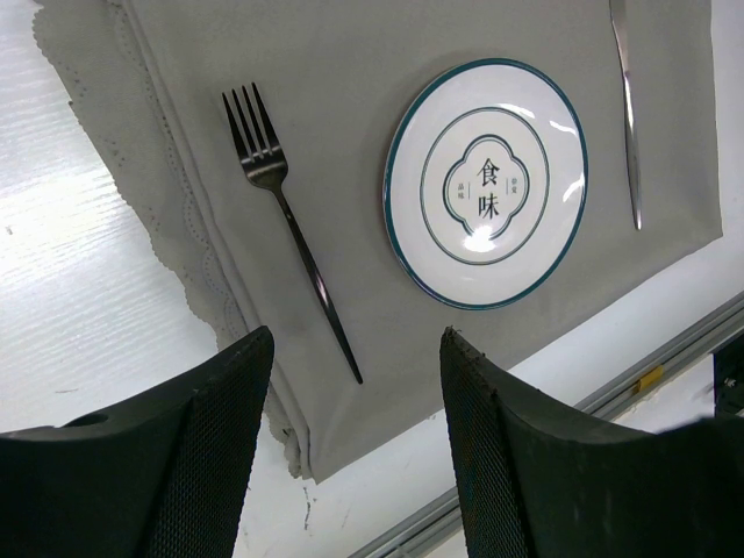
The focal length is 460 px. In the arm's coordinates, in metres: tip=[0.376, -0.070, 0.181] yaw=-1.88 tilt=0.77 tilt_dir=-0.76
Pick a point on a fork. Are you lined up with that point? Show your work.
Fork: at (291, 227)
Spot straight below the gripper: (268, 263)
Error right in the image ≈ 0.016 m
Error up in the image ≈ 0.022 m
Image right, in the arm's axes = (cos(yaw), sin(yaw)) = (cos(-1.88), sin(-1.88)) = (-0.304, -0.953)
Image up, in the arm's axes = (-sin(yaw), cos(yaw)) = (0.953, -0.304)
Move = error right × image right + error up × image up = 0.016 × (-0.304, -0.953) + 0.022 × (0.953, -0.304) = (0.016, -0.022) m
New position = tip + move = (0.376, -0.070) + (0.016, -0.022) = (0.392, -0.092) m
Length of the move = √(0.016² + (-0.022)²) = 0.027 m
Lined up (within 0.02 m)? 0.027 ≥ 0.02, so no
